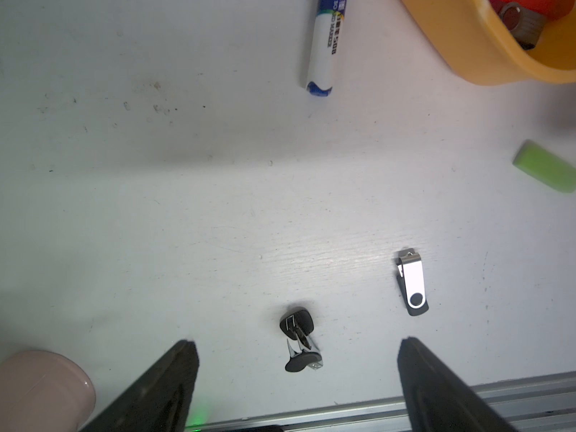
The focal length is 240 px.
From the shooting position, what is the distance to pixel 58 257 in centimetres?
21.5

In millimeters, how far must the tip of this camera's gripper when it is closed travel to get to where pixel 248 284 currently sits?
132

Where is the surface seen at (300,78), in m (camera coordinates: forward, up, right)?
(0.179, 0.096, 0.010)

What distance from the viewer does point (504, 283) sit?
218 millimetres

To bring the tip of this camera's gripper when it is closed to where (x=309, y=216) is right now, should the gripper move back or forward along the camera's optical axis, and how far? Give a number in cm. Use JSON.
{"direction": "forward", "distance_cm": 10.9}

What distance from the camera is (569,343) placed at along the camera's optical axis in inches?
9.21

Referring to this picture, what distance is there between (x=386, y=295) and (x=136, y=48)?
10.71 inches

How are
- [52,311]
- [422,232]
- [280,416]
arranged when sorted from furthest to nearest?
[280,416] > [52,311] > [422,232]

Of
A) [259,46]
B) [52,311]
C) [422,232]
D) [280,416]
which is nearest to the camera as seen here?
[259,46]

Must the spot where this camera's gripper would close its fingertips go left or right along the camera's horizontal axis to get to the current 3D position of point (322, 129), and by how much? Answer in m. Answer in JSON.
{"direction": "right", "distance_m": 0.022}

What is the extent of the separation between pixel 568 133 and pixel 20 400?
0.480m

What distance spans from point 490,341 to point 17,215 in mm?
440

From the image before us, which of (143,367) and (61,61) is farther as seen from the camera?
(143,367)

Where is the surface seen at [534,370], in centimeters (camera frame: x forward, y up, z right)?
(24.3, -15.4, 26.3)

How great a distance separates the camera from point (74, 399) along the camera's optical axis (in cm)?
22.7

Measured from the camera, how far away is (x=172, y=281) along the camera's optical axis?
0.220m

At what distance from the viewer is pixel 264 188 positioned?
0.653 ft

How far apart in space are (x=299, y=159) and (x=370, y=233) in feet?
0.281

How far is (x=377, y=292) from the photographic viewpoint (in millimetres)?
221

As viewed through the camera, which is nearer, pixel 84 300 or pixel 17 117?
pixel 17 117

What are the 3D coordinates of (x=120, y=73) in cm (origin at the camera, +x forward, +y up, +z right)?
(18.1, 9.6, -12.0)

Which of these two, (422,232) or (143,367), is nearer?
(422,232)

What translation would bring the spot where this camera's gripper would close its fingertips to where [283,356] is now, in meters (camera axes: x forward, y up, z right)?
(0.144, -0.079, -0.009)

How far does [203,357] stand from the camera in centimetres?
24.0

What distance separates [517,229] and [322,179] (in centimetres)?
18.1

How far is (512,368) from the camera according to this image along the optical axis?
0.242 m

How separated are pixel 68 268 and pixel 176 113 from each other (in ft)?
0.515
